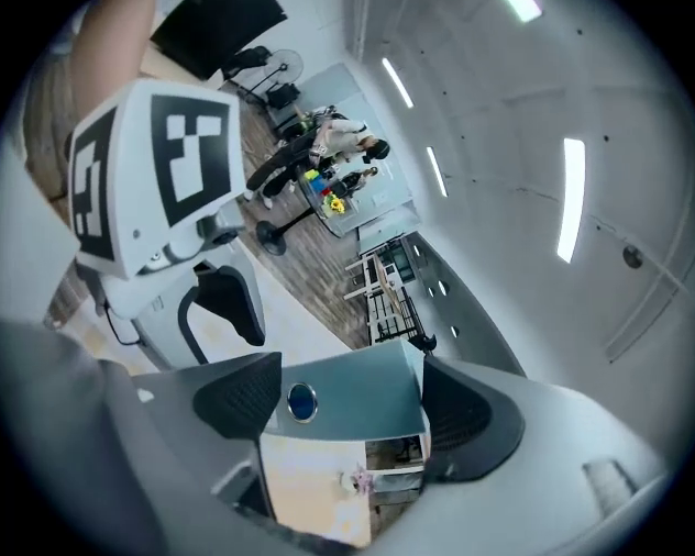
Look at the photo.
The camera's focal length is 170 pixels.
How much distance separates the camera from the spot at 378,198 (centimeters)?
~456.0 cm.
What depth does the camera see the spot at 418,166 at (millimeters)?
~3846 mm.
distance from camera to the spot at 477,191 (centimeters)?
~304.0 cm.
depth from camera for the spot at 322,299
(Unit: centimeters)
~231.0 cm.
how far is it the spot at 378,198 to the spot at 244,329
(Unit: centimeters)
~512.6 cm.
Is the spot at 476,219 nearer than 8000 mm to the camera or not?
Yes.
